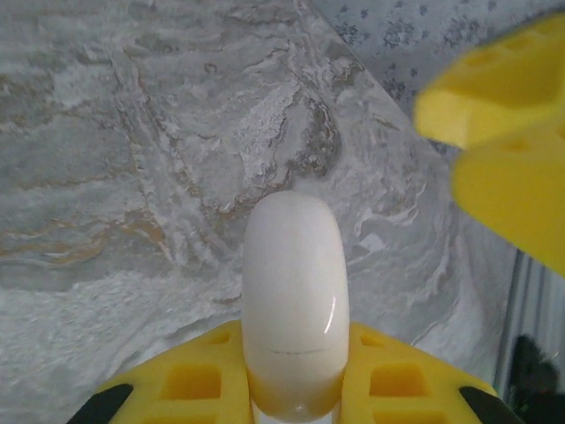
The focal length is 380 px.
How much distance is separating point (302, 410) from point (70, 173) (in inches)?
9.62

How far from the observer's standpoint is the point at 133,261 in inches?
9.95

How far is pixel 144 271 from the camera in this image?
0.25 m

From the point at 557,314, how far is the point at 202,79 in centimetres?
57.3

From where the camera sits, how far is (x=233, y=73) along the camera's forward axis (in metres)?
0.38

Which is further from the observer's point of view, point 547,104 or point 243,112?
point 243,112

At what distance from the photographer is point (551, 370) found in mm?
449

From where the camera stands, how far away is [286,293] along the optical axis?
0.06 m

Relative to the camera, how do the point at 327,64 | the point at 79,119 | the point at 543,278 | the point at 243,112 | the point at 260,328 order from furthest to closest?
the point at 543,278 → the point at 327,64 → the point at 243,112 → the point at 79,119 → the point at 260,328

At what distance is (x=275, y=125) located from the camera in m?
0.38

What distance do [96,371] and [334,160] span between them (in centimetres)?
28.8

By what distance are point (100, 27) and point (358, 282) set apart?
31.6cm

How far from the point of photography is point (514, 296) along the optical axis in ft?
1.61

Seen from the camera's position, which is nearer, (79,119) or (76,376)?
(76,376)

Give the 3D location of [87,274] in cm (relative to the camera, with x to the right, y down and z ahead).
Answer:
(-12.1, 3.9, 23.6)

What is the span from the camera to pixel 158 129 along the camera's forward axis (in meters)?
0.30

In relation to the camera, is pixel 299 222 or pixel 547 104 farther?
pixel 547 104

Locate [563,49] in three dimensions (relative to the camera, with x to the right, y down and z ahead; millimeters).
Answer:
(92, -53, 119)

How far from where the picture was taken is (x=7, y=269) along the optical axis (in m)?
0.21

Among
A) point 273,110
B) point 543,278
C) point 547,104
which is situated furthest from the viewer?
point 543,278

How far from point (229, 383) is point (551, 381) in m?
0.53

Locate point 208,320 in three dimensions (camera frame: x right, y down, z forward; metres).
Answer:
(-0.051, 0.075, 0.264)
